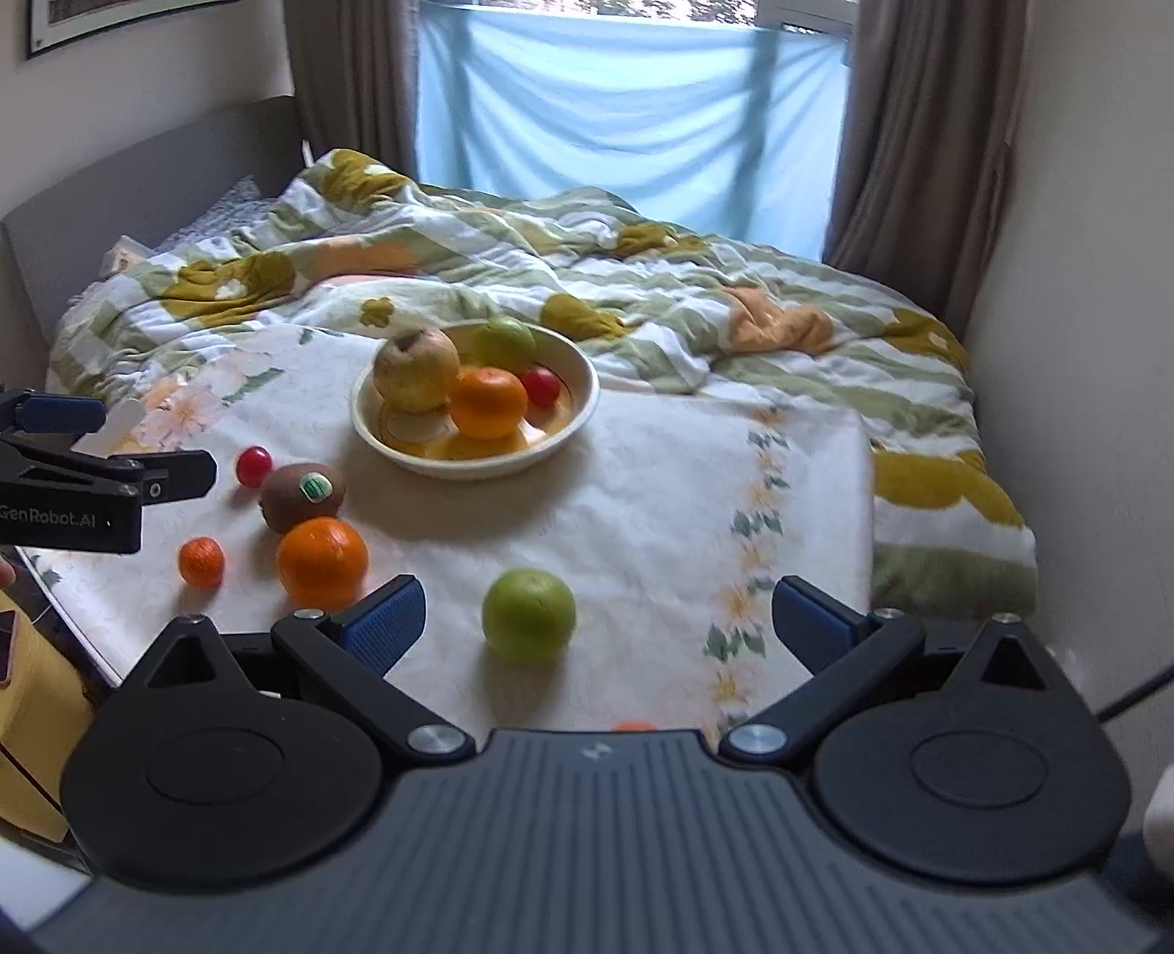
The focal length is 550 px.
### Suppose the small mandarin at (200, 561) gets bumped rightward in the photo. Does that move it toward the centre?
yes

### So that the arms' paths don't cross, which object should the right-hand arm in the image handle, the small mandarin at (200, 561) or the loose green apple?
the loose green apple

